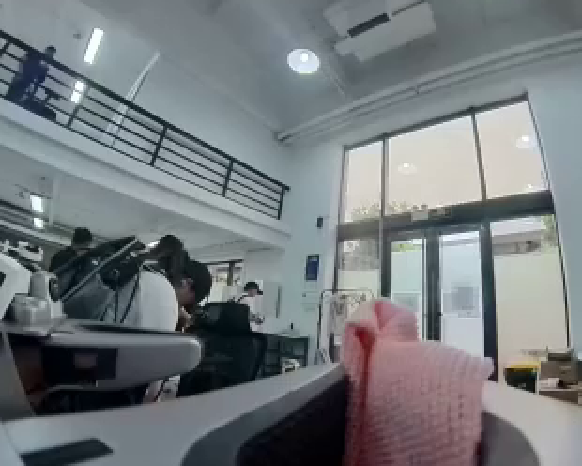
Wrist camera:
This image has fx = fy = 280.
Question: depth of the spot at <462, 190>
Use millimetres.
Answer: Approximately 3651 millimetres.

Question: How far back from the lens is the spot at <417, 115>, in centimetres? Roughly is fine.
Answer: Approximately 428 centimetres.

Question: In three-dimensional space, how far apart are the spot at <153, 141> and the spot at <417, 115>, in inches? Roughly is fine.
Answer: Approximately 169 inches.

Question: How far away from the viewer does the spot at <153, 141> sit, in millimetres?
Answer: Approximately 4249 millimetres.

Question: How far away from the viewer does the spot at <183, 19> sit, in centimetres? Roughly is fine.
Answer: Approximately 451 centimetres.

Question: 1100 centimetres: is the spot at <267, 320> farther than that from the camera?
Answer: No.

